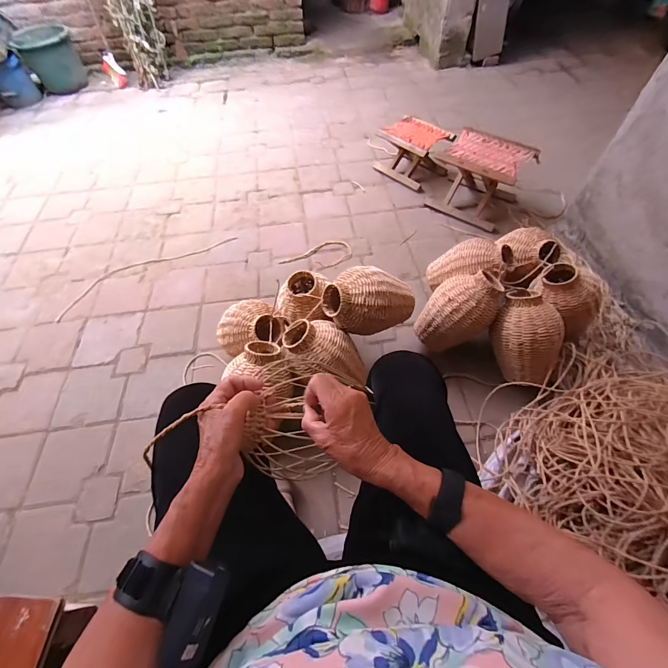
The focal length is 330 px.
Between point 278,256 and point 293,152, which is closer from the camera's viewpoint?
point 278,256

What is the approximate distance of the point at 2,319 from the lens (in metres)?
1.191

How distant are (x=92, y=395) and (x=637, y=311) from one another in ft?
6.062

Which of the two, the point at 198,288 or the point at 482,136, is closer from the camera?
the point at 198,288

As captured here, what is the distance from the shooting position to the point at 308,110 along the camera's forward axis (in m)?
2.055

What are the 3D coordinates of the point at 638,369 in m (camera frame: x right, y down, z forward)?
(1.012, 0.118, 1.084)

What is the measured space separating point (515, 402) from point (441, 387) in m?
0.757

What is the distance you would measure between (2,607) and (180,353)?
0.652m

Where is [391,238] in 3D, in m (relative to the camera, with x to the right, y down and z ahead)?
(0.247, -0.407, 1.390)

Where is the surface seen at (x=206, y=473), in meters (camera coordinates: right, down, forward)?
(-0.124, 0.136, 0.318)

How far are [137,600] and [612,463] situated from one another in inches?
34.29

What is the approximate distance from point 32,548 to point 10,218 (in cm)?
153.8

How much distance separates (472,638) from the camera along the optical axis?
240 millimetres

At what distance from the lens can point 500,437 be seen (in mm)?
888

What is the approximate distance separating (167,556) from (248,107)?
8.083 ft

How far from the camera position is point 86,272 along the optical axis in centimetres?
130.7

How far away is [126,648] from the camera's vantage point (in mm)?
252

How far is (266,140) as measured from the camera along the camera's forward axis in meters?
1.862

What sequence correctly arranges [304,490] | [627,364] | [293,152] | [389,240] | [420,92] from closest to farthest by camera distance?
[304,490] → [627,364] → [389,240] → [293,152] → [420,92]

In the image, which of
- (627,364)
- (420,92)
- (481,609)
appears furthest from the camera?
(420,92)

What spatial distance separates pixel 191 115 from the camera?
2087mm

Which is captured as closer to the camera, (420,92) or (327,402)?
(327,402)

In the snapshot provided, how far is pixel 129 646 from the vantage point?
25.3 cm
